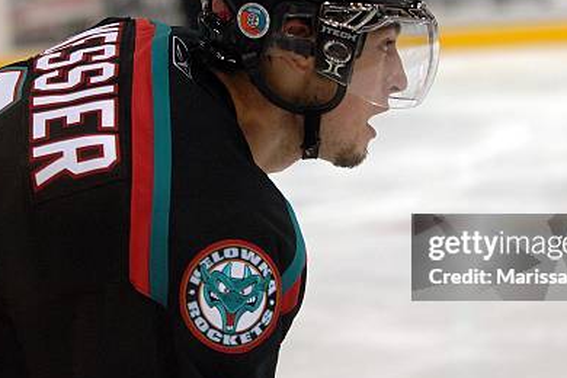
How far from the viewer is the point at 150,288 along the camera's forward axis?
2.17 m

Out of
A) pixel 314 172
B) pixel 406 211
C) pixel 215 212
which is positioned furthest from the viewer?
pixel 314 172

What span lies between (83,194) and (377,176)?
23.8 ft

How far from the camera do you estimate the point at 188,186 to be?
2.17 m

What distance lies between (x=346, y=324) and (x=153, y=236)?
3.19m

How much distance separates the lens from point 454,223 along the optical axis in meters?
3.17

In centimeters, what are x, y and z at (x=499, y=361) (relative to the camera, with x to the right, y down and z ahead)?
(40, 32, 473)

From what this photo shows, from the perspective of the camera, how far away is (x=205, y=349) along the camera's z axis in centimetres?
217

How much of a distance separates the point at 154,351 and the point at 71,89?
0.27 m

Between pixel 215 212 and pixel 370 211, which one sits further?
pixel 370 211

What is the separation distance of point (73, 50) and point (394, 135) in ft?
28.1

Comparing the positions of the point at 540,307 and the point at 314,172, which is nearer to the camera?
the point at 540,307

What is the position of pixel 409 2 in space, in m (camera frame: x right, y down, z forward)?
(0.12, -0.19, 2.54)

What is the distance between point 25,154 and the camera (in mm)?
2231

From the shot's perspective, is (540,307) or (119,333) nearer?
(119,333)

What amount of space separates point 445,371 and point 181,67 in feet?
7.98

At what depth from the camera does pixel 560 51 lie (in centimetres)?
1484

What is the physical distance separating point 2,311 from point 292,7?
16.2 inches

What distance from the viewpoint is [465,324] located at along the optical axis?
4.25 m

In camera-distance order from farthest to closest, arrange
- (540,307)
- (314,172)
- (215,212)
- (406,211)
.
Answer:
(314,172)
(406,211)
(540,307)
(215,212)

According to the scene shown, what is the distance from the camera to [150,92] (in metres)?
2.29

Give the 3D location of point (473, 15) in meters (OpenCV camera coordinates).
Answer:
(1.13, -1.03, 15.18)

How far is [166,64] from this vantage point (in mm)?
2372
